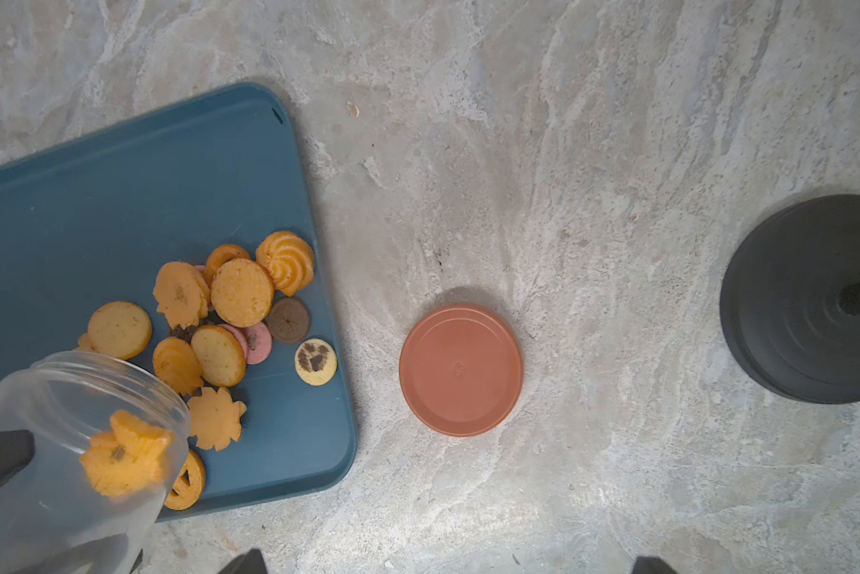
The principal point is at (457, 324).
where is the terracotta lid relative to the camera? answer as x, y, z in centimetres, using x right, y up, z backward.
(1.0, -0.9, -26.3)
